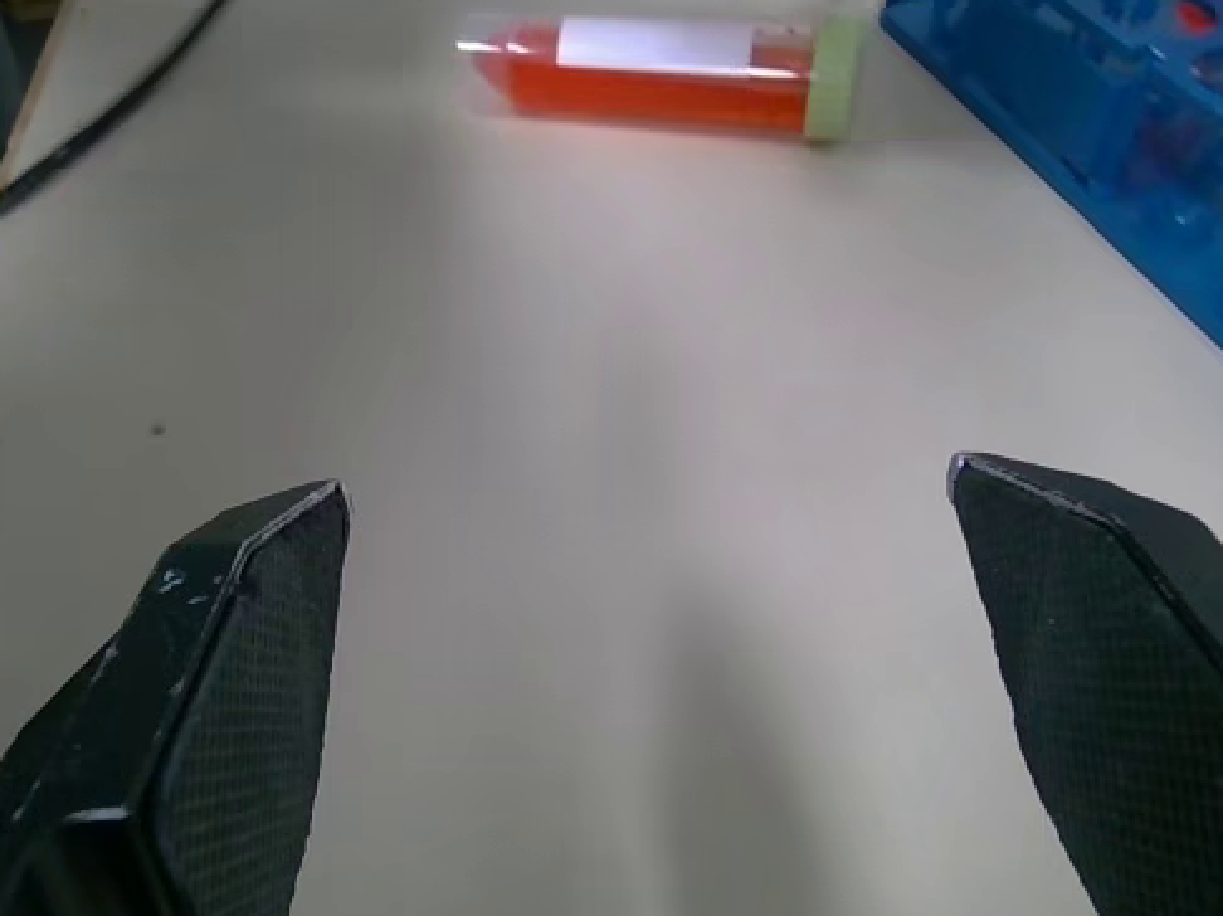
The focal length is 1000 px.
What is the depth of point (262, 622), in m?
0.073
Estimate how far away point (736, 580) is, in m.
0.183
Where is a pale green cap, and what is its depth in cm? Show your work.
Location: (834, 71)
Opposite edges: (823, 139), (843, 17)
Span in pixels = √((843 − 823)² + (139 − 17)²) = 124 px
Actual span ≈ 3.5 cm
Depth = focal length × actual span / span in pixels = 1000 × 3.5 / 124 = 28.2 cm
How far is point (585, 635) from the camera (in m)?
0.176
